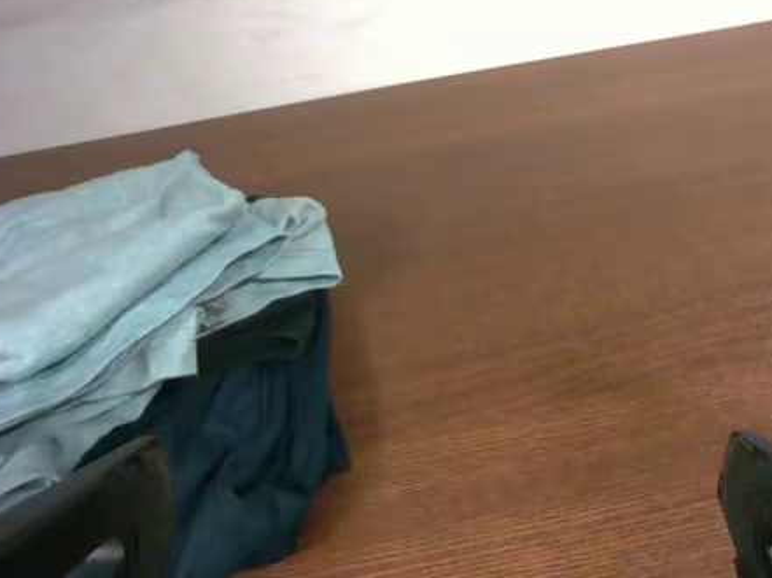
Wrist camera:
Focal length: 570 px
Operator: distance gripper fingertips→the cloth located at (x=56, y=300)? (Unit: centimetres)
Robot: 20.3
